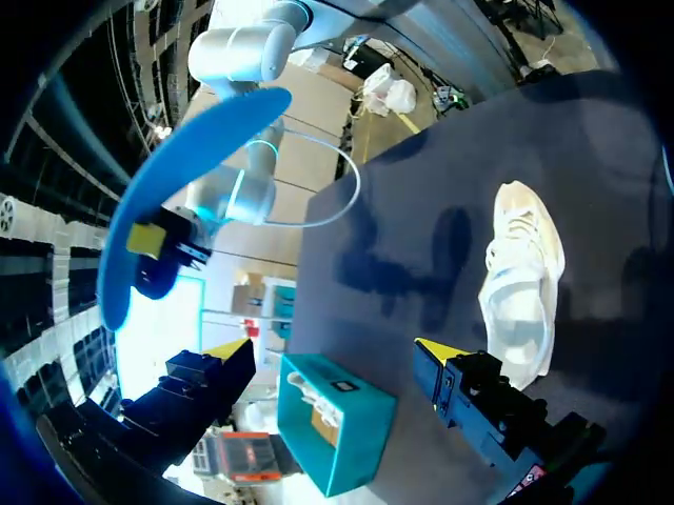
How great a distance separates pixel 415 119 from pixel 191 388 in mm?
2056

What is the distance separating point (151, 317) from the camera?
3.283ft

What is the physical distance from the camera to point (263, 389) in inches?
90.44

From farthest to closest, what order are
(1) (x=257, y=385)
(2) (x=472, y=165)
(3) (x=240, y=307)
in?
(1) (x=257, y=385)
(3) (x=240, y=307)
(2) (x=472, y=165)

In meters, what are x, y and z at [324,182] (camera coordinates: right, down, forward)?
(-0.112, -0.845, 2.405)

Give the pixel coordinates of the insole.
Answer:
[181,156]

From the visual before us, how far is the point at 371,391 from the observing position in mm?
434

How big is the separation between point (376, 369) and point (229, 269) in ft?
6.28

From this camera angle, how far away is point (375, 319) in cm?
52.3

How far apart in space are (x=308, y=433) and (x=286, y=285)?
1.36 m

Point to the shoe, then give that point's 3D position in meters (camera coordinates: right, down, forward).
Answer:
(521,280), at (0.163, 0.020, 0.143)

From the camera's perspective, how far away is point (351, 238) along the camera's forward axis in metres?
0.68

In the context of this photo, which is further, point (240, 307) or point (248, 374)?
point (240, 307)

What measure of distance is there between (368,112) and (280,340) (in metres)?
2.73

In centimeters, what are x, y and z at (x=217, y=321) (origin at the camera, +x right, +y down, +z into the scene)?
(-124.1, 67.4, 205.9)

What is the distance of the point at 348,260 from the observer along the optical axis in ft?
2.22

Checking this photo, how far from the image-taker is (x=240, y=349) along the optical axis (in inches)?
3.54

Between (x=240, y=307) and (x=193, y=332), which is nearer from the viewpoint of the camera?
(x=193, y=332)

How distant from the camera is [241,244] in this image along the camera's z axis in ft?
6.71
